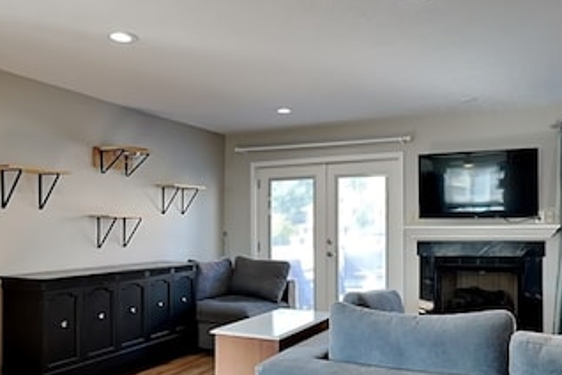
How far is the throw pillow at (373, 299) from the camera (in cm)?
276.6
